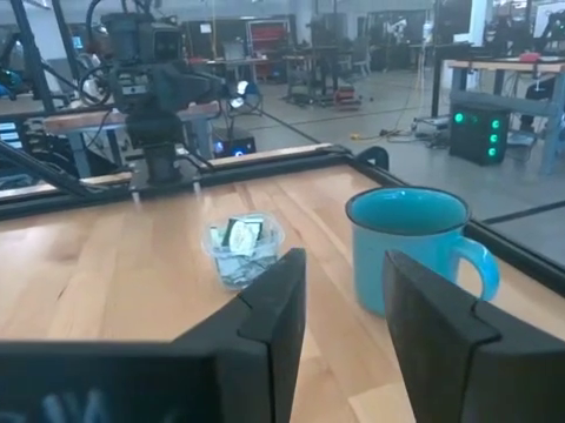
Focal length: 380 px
What's the depth to the spot at x=219, y=35? The range from the camera to the spot at x=219, y=35 is 15.2 ft.
Estimate how far from the lens the spot at x=550, y=187 is. Relative to the camera, the spot at x=550, y=187 sits at a depth of 8.8 ft.
Work out how far the spot at x=536, y=135 is from the camera's viewpoint. The depth of the spot at x=536, y=135 is 10.4 ft.
depth from camera for the spot at x=82, y=293 The estimated depth of the spot at x=82, y=293 from the camera is 1.4 ft.
Depth order question: does the spot at x=194, y=232 come after the spot at x=231, y=169 going away from the camera? No
Give the depth of the spot at x=307, y=92 relative to the camera. Relative to the camera, the spot at x=307, y=92 sits at a depth of 16.6 ft.
need distance the spot at x=231, y=169 to the spot at x=219, y=35 The segment joining the spot at x=231, y=169 and the spot at x=219, y=35 has a length of 14.4 ft.
